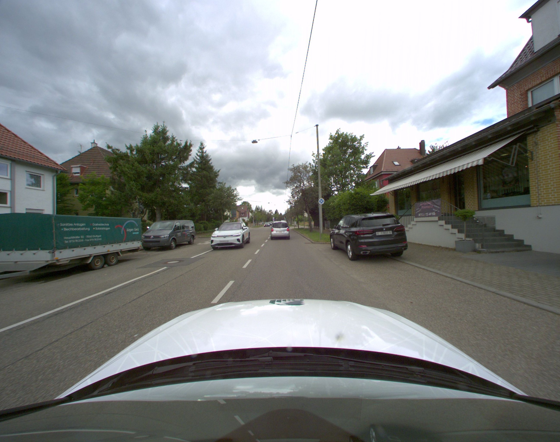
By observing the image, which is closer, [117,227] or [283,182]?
[117,227]

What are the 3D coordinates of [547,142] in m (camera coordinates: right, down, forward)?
(8.58, -2.50, 6.54)

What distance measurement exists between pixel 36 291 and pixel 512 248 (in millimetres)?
14670

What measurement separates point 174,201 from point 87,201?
7747mm

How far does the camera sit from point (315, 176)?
28874mm

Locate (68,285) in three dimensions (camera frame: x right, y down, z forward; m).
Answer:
(-6.13, 1.86, 6.21)

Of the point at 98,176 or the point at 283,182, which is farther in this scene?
the point at 98,176

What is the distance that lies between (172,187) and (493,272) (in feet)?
83.1

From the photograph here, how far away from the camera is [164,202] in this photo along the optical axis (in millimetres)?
23412

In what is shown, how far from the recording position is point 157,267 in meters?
8.11

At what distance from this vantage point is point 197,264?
8.38 metres

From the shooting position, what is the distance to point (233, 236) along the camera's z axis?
12.4 m

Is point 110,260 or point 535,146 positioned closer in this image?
point 535,146

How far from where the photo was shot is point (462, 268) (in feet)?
18.5

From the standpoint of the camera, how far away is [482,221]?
24.2 ft

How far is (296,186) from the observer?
22.0 m

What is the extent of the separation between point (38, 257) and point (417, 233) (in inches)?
602

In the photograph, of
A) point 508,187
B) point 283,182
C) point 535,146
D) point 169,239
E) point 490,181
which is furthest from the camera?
point 283,182

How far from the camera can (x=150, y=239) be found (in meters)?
13.3

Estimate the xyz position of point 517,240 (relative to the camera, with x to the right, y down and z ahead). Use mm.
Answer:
(8641, 690, 7458)

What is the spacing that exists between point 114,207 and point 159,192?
5.61 m

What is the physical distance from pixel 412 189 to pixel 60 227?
17.2m

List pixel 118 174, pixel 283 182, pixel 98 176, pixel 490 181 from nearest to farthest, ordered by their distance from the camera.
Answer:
1. pixel 490 181
2. pixel 283 182
3. pixel 118 174
4. pixel 98 176
